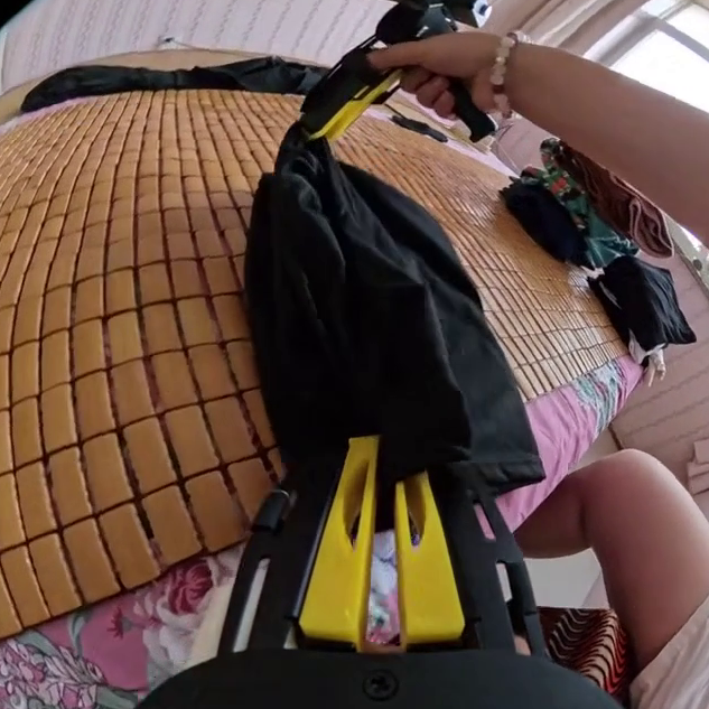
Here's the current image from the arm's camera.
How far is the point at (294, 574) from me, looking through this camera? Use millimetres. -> Depth: 61 millimetres.
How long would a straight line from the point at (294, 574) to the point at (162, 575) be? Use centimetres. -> It comes to 14 centimetres.
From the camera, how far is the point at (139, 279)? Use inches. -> Maybe 9 inches.
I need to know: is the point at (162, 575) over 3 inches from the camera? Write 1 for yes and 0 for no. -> 1
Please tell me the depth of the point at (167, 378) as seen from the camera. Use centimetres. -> About 20 centimetres.
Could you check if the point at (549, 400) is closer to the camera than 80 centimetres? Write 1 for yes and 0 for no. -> 1
